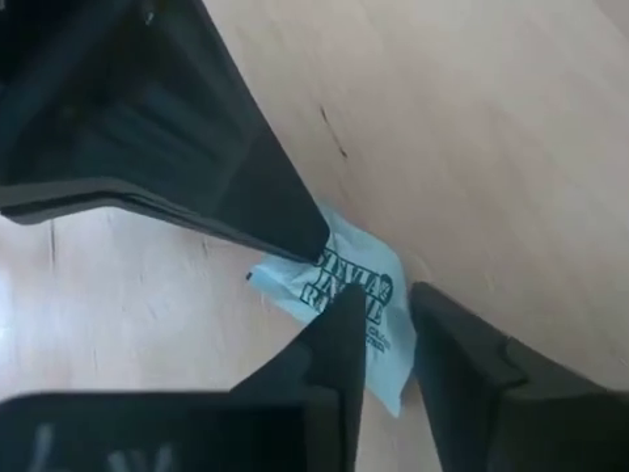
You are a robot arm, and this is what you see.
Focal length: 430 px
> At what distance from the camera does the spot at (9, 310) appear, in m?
0.251 meters.
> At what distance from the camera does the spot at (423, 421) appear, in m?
0.102 meters.
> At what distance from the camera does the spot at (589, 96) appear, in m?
0.091 meters.
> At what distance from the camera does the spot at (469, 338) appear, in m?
0.069 meters.
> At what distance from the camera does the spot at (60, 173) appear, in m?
0.093 meters.
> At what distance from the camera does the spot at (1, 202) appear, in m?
0.104 meters.
